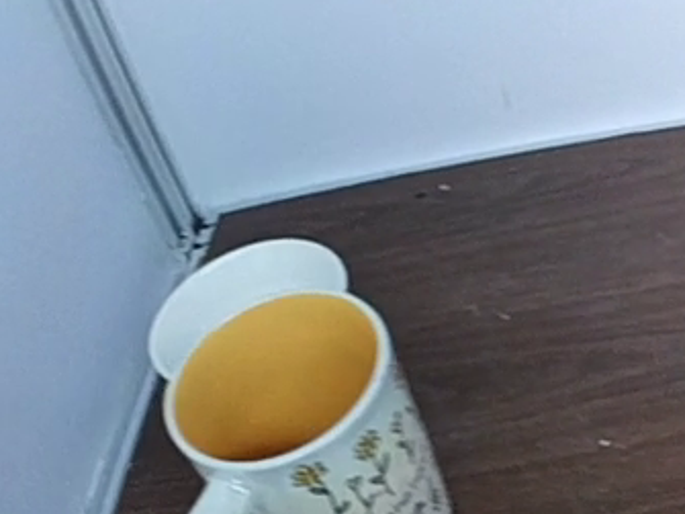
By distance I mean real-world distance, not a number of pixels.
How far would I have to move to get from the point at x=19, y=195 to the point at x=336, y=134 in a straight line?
I'd say 10.6 inches.

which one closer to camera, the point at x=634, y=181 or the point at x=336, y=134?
The point at x=634, y=181.

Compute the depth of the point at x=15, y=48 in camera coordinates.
Roughly 17.9 inches.

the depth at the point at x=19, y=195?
Approximately 17.3 inches.

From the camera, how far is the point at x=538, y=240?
It's 17.5 inches away.

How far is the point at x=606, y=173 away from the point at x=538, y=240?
That's roughly 3.7 inches.

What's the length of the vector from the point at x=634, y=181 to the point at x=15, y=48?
approx 18.3 inches

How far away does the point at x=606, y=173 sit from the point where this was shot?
It's roughly 19.1 inches from the lens.

